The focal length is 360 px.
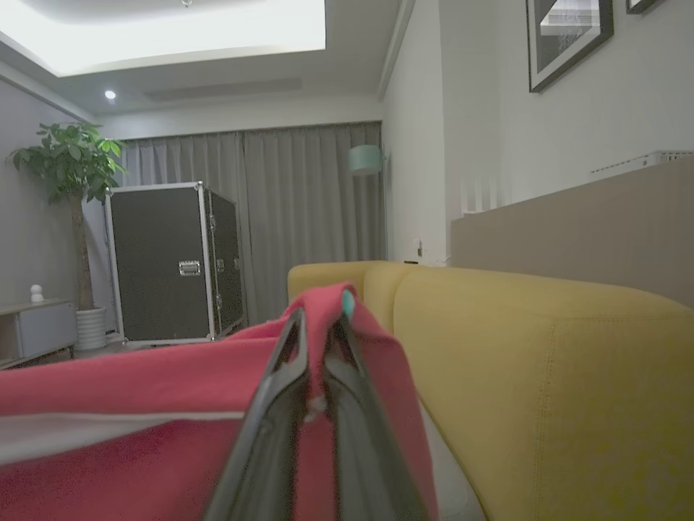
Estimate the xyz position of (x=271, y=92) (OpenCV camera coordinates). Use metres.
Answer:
(-0.734, -1.619, 3.524)

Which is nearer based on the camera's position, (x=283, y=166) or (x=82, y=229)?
(x=82, y=229)

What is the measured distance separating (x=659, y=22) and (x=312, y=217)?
9.625ft

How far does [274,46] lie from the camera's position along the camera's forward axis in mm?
2785

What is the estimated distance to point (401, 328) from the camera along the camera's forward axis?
4.592 feet

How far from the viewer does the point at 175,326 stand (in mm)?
2498

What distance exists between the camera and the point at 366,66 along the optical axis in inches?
127.26

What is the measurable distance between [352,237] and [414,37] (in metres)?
1.806

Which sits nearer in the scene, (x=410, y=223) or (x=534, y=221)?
(x=534, y=221)

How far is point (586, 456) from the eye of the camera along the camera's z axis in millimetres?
501

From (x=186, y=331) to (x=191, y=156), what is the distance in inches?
78.05

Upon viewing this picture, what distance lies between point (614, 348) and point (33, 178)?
3.723 m

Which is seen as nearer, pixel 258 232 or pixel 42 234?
pixel 42 234

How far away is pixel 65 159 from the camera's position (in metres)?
2.698

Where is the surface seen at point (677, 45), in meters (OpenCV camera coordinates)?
(0.797, -0.520, 0.931)

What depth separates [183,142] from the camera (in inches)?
142.48

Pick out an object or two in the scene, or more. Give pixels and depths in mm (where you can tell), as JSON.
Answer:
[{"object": "black flight case", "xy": [174, 261], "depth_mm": 2491}, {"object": "garment", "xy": [66, 405]}]

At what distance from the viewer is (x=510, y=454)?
1.837 feet
